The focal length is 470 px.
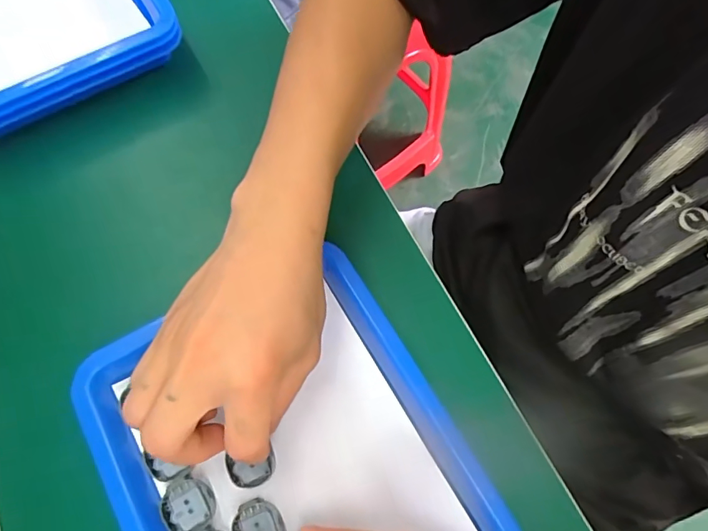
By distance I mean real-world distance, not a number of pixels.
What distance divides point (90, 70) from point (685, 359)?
0.41 meters

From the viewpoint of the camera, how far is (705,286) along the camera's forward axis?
0.23m

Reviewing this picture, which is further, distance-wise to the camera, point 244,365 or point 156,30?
point 156,30

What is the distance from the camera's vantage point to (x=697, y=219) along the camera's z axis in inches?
9.02

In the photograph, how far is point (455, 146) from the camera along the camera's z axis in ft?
4.00

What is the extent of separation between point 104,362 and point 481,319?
0.28 metres

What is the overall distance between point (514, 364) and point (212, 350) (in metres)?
0.27

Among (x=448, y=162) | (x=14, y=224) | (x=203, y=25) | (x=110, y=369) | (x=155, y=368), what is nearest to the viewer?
(x=155, y=368)

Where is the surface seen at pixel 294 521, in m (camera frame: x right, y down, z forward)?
(-0.033, 0.143, 0.255)

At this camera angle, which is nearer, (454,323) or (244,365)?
(244,365)

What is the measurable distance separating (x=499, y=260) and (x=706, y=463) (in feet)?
0.65

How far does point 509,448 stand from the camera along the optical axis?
1.118 feet

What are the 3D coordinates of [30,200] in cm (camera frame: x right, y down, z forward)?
(-22.7, -4.6, 32.4)

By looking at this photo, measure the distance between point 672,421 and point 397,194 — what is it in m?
0.93

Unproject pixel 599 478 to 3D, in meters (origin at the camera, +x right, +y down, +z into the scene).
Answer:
(0.187, 0.163, 0.355)

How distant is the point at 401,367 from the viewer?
11.18 inches

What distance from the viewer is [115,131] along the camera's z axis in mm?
348

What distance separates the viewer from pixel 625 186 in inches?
9.46

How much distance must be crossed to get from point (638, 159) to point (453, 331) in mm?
191

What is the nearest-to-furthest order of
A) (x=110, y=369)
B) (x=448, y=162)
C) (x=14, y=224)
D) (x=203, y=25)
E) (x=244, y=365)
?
(x=244, y=365), (x=110, y=369), (x=14, y=224), (x=203, y=25), (x=448, y=162)

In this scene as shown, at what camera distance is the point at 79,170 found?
13.29 inches

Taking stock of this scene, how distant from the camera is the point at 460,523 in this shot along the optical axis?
25.9cm

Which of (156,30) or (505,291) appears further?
(505,291)
